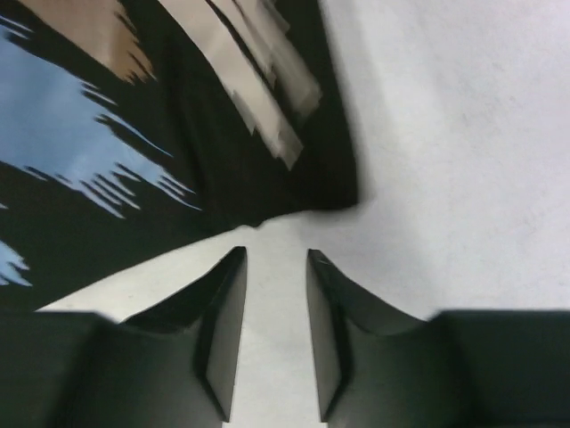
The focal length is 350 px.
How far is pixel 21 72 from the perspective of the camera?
0.519 feet

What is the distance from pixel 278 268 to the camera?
0.21m

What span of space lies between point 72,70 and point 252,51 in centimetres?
8.3

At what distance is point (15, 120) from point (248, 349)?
190 mm

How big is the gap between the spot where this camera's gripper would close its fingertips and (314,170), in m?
0.06

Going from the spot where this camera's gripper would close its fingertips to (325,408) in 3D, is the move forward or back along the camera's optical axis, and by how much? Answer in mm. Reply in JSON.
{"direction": "back", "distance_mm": 59}

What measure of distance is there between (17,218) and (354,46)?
197 millimetres

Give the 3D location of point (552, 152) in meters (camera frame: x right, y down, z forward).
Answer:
(0.143, -0.032, 0.184)

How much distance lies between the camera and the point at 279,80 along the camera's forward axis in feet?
0.54

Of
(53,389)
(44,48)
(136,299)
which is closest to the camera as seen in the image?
(53,389)

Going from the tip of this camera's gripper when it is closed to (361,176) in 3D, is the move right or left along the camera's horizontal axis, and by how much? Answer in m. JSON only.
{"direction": "right", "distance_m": 0.045}

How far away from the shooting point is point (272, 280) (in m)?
0.22

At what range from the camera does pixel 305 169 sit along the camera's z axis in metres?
0.18

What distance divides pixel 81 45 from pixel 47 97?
0.03m

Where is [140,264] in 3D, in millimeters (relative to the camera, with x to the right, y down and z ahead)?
(-86, 31, 210)

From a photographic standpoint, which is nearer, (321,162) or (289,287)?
(321,162)

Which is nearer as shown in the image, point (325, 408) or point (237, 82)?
point (325, 408)

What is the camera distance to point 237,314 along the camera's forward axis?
0.380ft

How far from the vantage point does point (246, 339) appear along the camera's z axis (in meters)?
0.24

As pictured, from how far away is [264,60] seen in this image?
0.16 m

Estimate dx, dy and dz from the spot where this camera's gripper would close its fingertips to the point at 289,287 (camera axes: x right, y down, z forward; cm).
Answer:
(0.7, 2.8, 7.1)

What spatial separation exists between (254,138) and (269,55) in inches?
1.55

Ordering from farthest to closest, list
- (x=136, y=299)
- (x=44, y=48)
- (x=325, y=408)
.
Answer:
1. (x=136, y=299)
2. (x=44, y=48)
3. (x=325, y=408)

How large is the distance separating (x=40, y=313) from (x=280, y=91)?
151mm

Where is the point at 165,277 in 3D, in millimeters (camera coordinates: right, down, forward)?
(-73, 40, 215)

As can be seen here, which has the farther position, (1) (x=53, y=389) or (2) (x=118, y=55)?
(2) (x=118, y=55)

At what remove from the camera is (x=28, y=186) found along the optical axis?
182 millimetres
